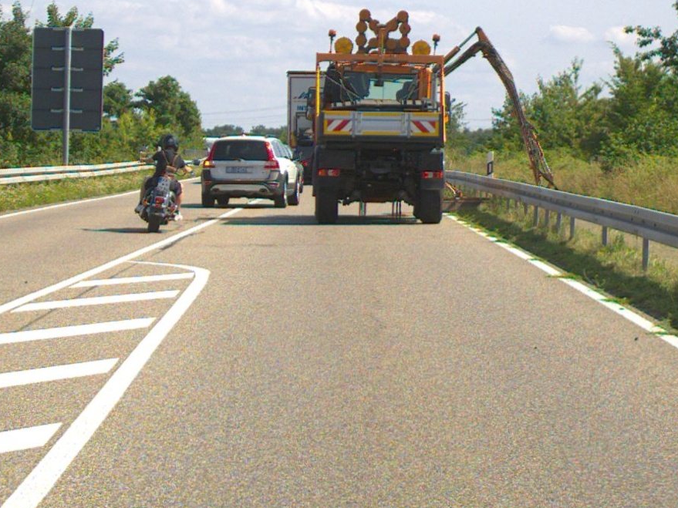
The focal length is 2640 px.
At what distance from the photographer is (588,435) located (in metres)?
13.5

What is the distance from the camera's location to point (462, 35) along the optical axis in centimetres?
4824

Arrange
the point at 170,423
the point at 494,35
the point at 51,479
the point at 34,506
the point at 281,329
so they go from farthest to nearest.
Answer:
1. the point at 494,35
2. the point at 281,329
3. the point at 170,423
4. the point at 51,479
5. the point at 34,506

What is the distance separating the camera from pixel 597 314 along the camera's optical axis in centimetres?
2211

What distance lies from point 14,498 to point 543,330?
388 inches

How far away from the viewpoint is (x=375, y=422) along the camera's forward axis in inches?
552

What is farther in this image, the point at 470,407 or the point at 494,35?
the point at 494,35

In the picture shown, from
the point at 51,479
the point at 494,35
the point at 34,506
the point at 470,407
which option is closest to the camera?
the point at 34,506

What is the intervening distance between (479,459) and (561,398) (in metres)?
2.94

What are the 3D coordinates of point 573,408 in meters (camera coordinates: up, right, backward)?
(-0.85, 1.30, -14.75)

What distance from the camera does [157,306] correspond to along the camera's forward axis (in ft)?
74.2

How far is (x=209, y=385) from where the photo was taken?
15.8m

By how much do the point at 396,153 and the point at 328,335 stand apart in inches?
1041

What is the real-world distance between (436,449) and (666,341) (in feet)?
22.9

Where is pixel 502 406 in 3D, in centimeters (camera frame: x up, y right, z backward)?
(-85, 92, -1490)

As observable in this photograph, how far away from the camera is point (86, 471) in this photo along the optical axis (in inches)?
468

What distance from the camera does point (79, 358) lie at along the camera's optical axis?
1746cm

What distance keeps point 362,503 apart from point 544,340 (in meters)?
8.59

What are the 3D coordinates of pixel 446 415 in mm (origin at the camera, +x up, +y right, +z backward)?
(-863, 582, -14340)

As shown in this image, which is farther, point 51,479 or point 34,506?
point 51,479

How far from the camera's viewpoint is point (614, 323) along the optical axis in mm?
21249

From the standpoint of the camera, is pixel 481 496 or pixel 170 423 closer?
pixel 481 496

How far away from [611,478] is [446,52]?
119 feet
